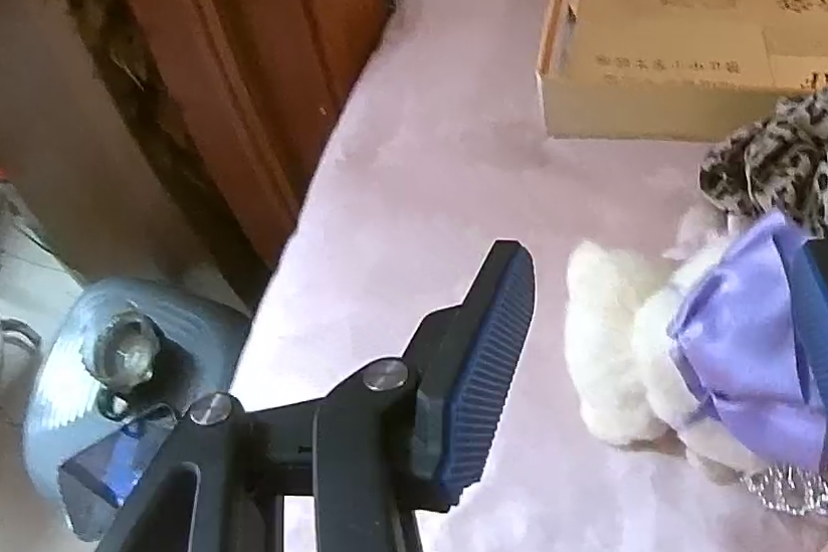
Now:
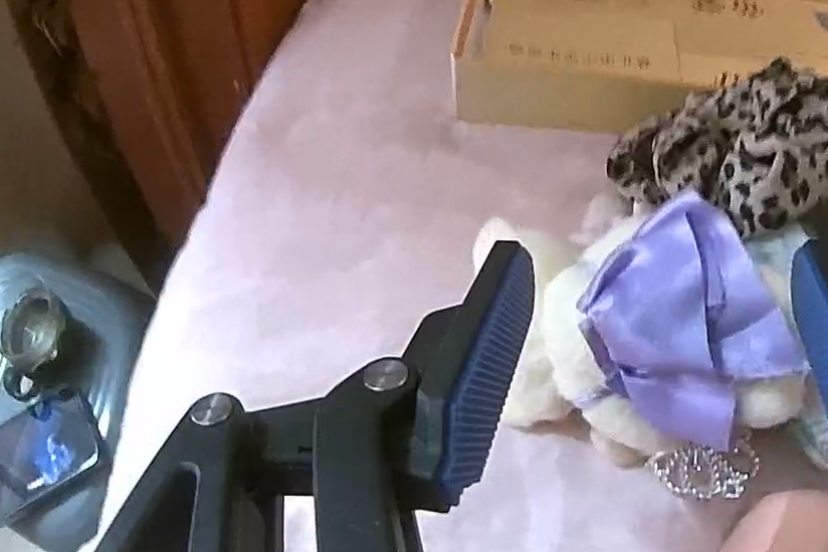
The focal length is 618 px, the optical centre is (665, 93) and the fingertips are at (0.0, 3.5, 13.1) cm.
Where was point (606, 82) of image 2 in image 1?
[696, 90]
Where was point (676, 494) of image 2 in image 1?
[770, 509]
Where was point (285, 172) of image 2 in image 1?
[375, 196]
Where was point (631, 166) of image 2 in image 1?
[724, 177]
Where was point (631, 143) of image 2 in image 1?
[724, 153]
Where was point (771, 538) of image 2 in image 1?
out of view
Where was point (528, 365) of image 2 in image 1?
[619, 385]
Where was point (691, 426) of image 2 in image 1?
[783, 446]
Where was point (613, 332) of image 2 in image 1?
[703, 358]
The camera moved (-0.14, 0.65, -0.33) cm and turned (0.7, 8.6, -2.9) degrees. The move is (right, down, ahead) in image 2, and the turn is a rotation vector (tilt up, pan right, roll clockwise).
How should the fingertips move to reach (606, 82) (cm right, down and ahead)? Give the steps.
Match in image 1: (696, 90)
Lens distortion: too large to triangulate
Depth by eye ≈ 25.9 cm
Right of the camera = (x - centre x) × depth / focal length = (606 - 665) × 25.9 / 618 = -2.5 cm
Down from the camera = (y - centre y) × depth / focal length = (82 - 93) × 25.9 / 618 = -0.5 cm
From the fingertips = (right, down, depth) - fingertips = (-2.5, -0.5, 25.9) - (0.0, 3.5, 13.1) = (-2.5, -4.0, 12.8) cm
Between the fingers? no
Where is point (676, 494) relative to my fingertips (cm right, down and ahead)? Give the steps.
Match in image 1: (770, 509)
Lens distortion: too large to triangulate
Depth by eye ≈ 14.8 cm
Right of the camera ≈ 0.3 cm
Down from the camera ≈ 11.3 cm
From the fingertips = (right, down, depth) - fingertips = (0.3, 11.3, 14.8) - (0.0, 3.5, 13.1) = (0.3, 7.8, 1.7) cm
Between the fingers? no
